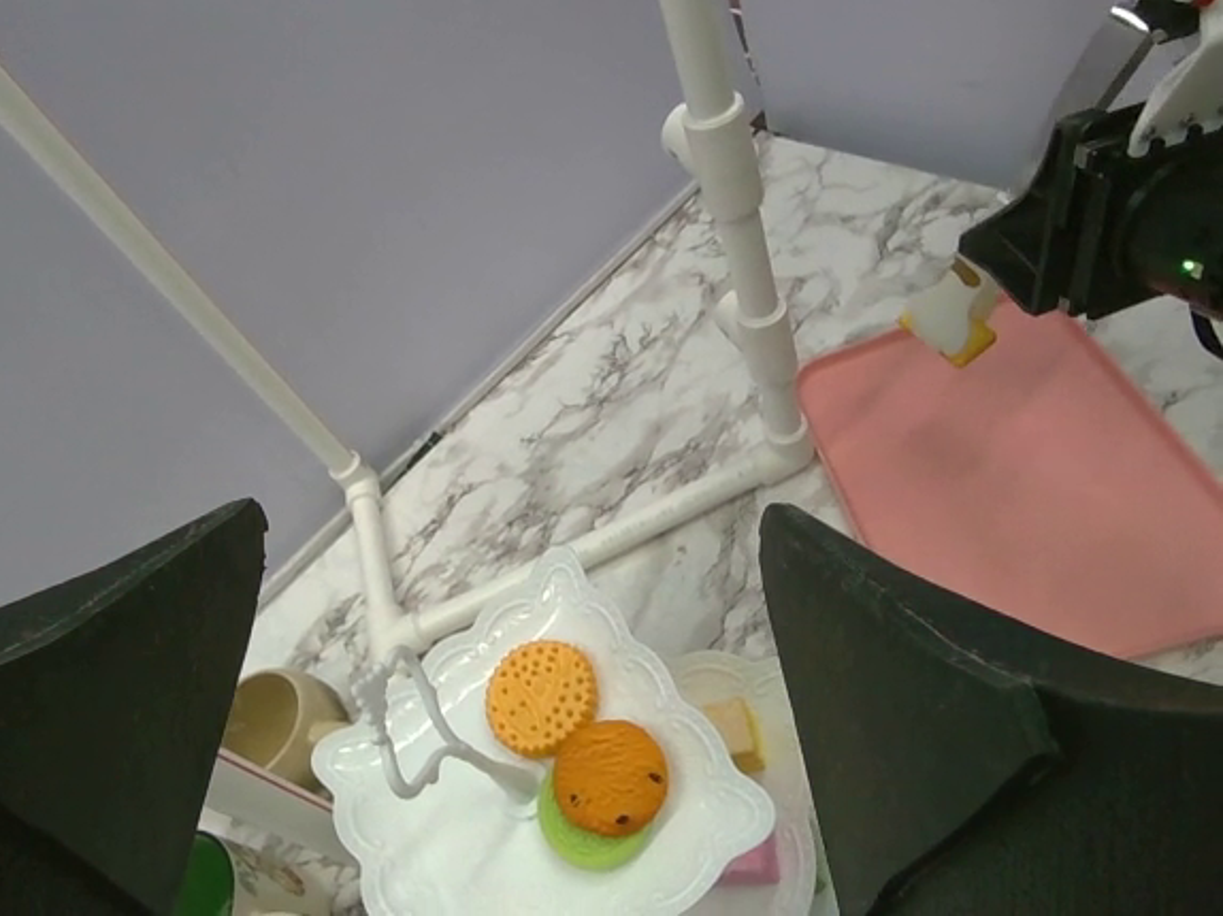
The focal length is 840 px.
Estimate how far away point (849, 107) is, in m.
0.888
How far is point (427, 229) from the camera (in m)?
0.767
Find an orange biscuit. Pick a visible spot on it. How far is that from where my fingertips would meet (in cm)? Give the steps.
Where the fingertips would meet: pixel (510, 521), depth ≈ 14.9 cm
Orange biscuit: pixel (544, 687), depth ≈ 34.1 cm
Forward = object depth − fingertip depth = 34.1 − 14.9 = 19.2 cm
Right of the fingertips ≈ 0.5 cm
Down from the fingertips ≈ 9.2 cm
Total distance = √(forward² + right² + down²) = √(19.2² + 0.5² + 9.2²) = 21.3 cm
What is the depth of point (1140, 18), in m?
0.339
